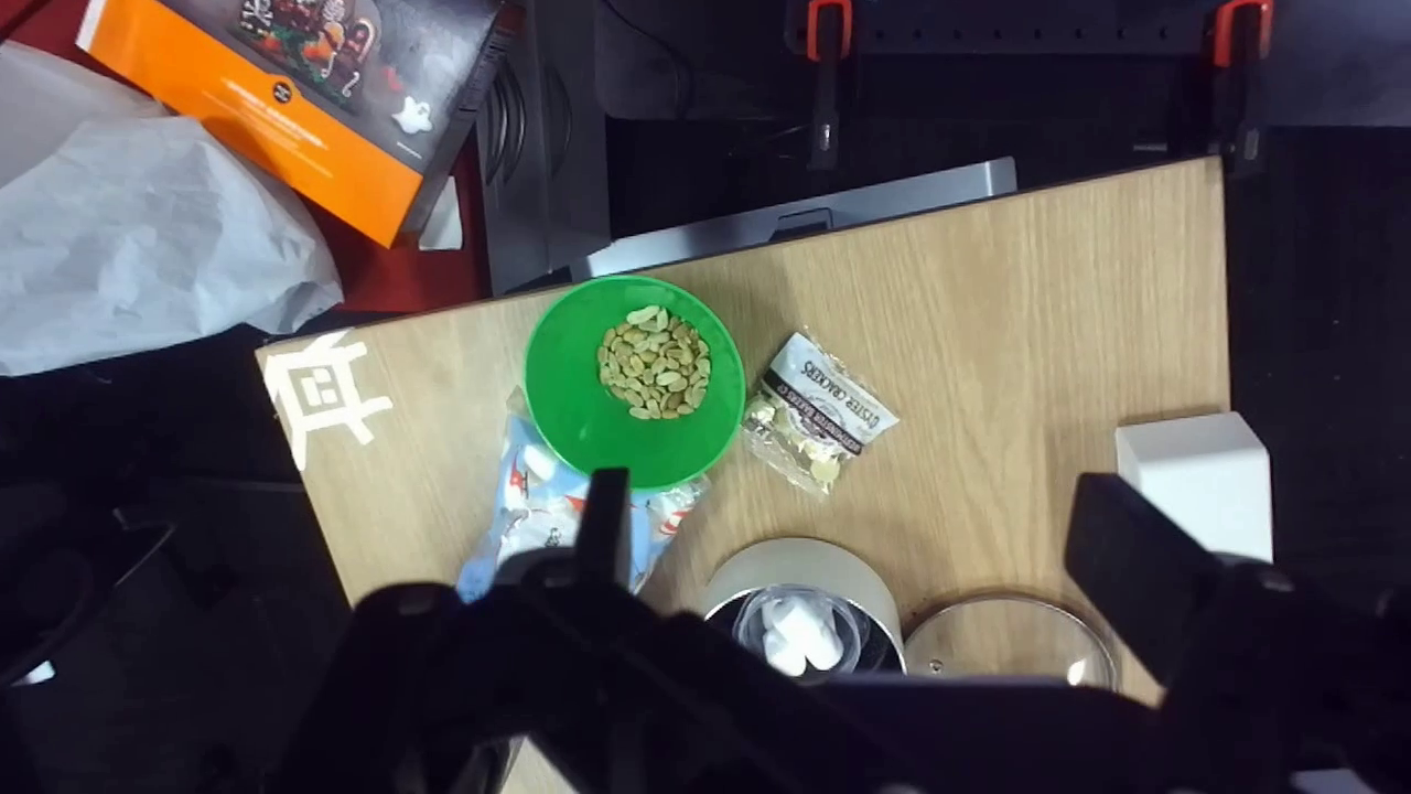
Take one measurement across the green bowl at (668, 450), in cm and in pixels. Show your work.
True size ≈ 15.8 cm
Edges: (528, 347), (742, 414)
Size in the image = √((742 - 528)² + (414 - 347)²) = 224 px
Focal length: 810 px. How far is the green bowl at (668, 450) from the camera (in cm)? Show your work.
Distance = focal length · true size / size in the image = 810 · 15.8 / 224 = 57.1 cm
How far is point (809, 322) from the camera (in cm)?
59.4
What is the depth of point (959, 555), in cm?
63.2
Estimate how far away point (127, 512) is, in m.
1.19
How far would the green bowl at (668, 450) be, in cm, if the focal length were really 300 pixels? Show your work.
Distance = focal length · true size / size in the image = 300 · 15.8 / 224 = 21.2 cm
